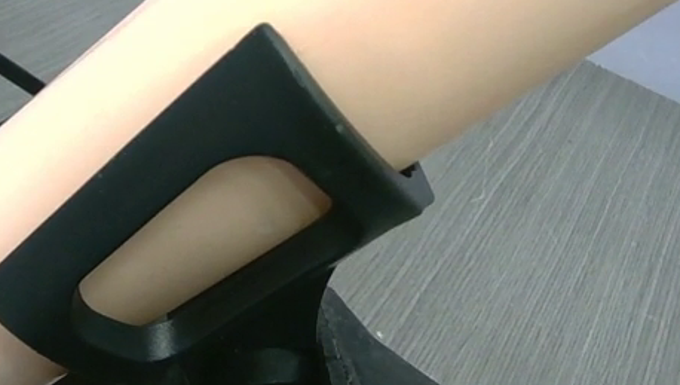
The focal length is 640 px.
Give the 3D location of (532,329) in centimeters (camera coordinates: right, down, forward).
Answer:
(9.9, 7.2, 34.5)

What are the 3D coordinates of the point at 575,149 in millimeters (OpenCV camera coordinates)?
(164, -30, 476)

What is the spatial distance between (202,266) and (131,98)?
19mm

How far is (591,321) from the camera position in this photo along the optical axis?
0.359 metres

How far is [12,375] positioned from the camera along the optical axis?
7.2 cm

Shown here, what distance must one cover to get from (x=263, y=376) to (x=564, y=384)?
271 mm

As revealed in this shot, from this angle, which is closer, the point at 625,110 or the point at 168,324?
the point at 168,324

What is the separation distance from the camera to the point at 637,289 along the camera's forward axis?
38.6cm

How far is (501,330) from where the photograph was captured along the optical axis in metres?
0.339

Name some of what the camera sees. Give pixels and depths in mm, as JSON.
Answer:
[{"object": "peach-beige microphone", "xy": [302, 55], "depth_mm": 59}]

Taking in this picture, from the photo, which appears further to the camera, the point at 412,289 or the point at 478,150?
the point at 478,150

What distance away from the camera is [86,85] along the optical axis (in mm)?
66

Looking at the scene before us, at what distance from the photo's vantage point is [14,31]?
0.422m

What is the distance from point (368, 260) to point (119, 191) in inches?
11.60

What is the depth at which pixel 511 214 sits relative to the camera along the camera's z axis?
1.335 feet

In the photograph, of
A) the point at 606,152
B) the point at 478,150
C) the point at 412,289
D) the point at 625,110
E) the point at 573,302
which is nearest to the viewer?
the point at 412,289

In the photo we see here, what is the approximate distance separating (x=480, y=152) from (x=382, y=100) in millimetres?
396

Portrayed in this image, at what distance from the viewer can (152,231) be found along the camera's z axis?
0.064m
